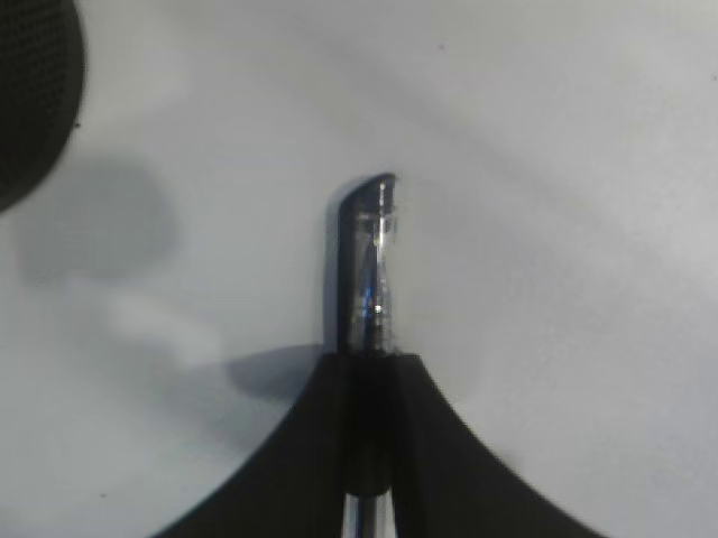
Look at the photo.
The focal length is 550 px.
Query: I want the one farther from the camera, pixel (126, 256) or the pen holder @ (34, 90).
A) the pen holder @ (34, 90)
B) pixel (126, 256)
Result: B)
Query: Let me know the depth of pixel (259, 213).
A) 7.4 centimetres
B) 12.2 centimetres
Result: B)
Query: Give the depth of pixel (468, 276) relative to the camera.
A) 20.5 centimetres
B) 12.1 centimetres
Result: B)
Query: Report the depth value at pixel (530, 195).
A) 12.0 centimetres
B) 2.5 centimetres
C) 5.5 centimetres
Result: A)
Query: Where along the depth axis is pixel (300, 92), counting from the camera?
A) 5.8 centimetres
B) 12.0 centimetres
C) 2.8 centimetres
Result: B)
